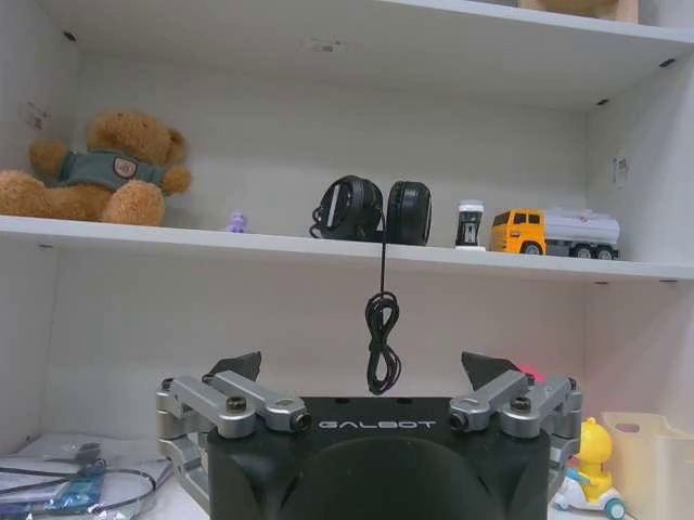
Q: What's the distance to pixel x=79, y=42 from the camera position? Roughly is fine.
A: Looks like 0.71 metres.
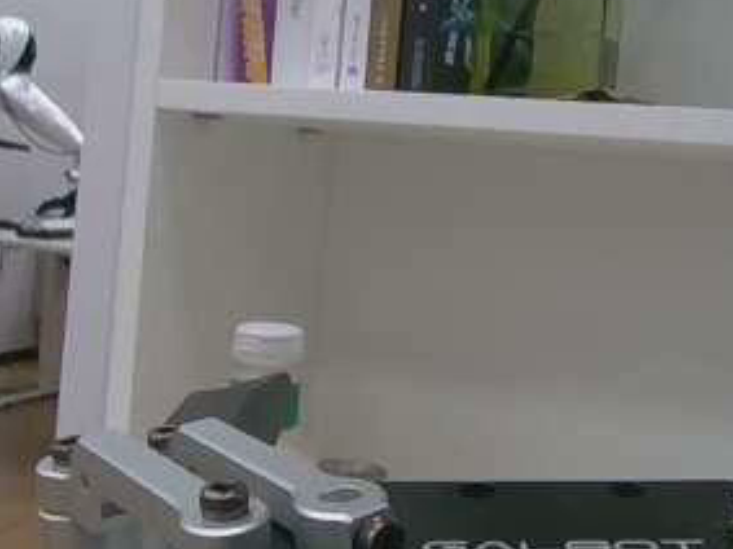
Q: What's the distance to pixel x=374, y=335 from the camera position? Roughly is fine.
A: Looks like 0.85 metres.
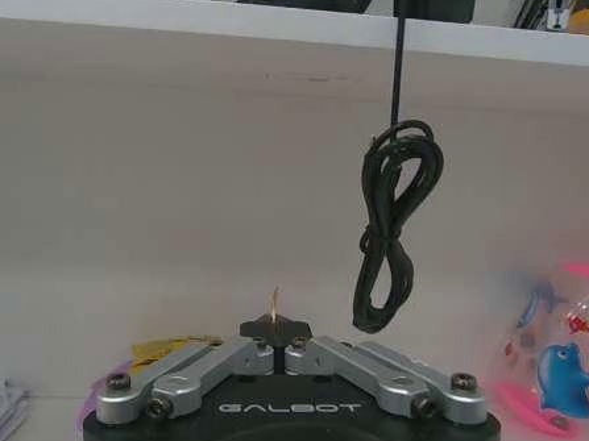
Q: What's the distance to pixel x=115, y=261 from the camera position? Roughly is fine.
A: Looks like 0.51 metres.
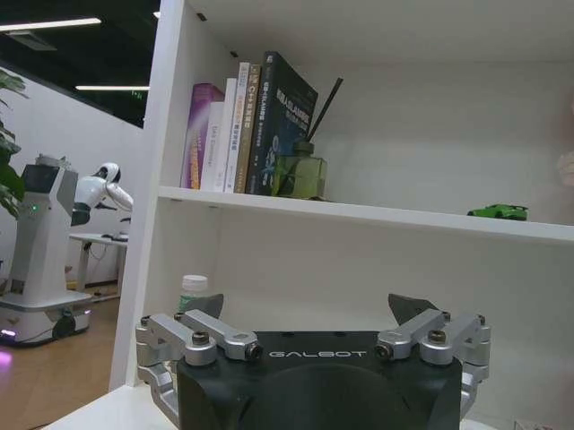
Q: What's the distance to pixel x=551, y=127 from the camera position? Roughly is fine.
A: Looks like 0.65 metres.
